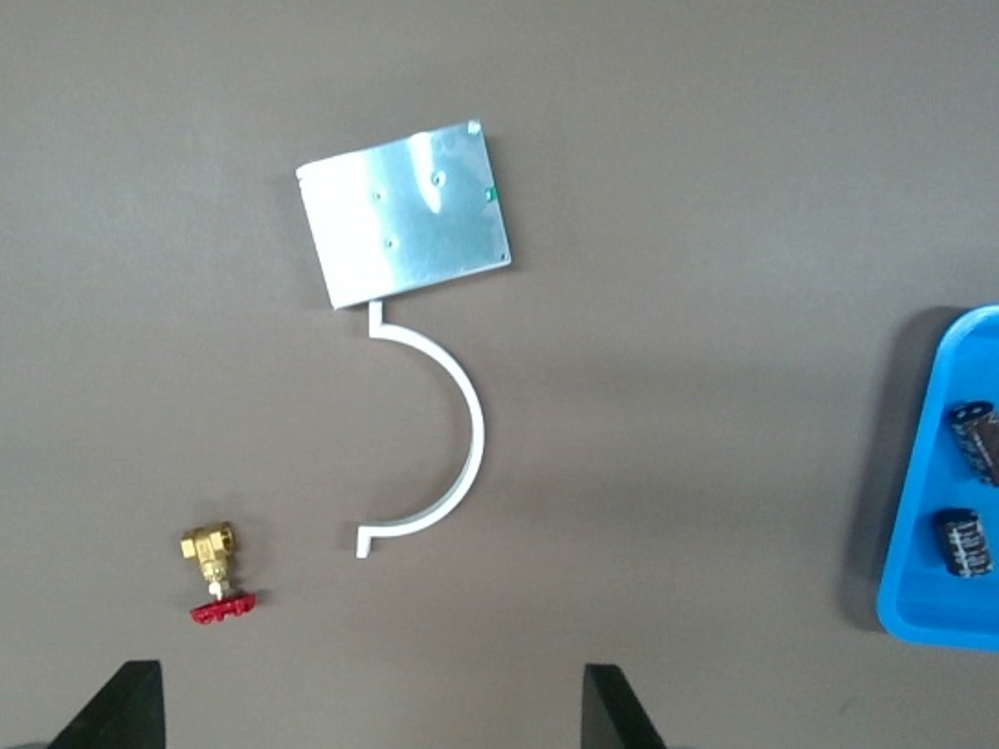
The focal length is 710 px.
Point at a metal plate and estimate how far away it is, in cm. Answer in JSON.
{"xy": [404, 213], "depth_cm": 49.3}
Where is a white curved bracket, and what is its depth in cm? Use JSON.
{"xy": [417, 522], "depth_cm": 55.1}
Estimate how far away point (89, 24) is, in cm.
51.0
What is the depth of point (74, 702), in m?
0.617
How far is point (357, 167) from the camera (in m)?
0.488
